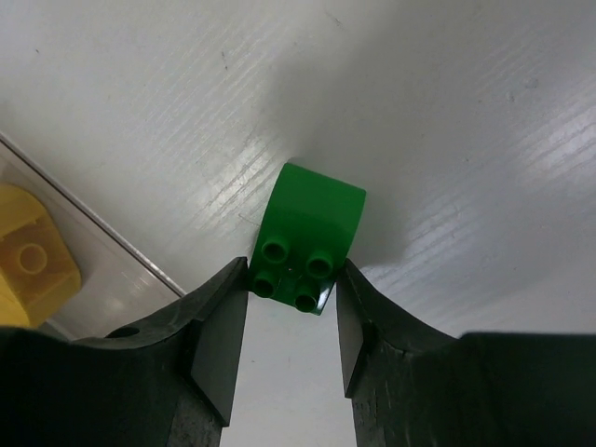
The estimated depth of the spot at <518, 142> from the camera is 11.8 centimeters.
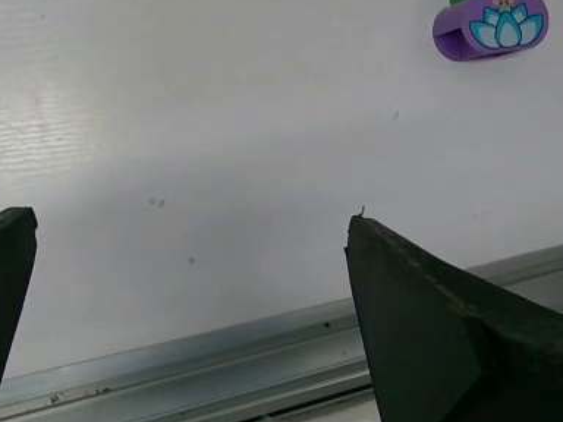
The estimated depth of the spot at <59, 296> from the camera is 32.3 centimeters.
